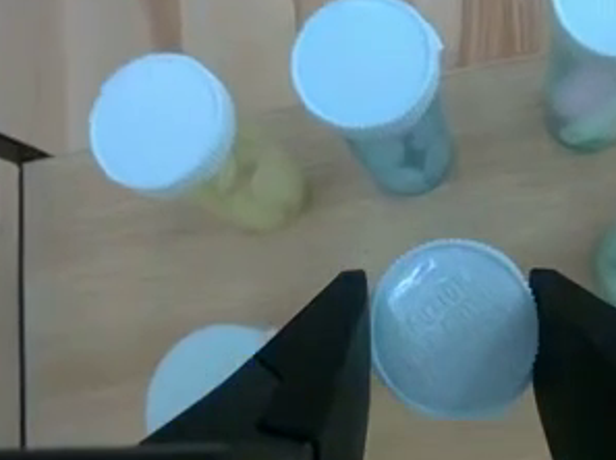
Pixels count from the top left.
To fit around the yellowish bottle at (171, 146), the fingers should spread 21 mm.
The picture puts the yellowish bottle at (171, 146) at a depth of 121 mm.
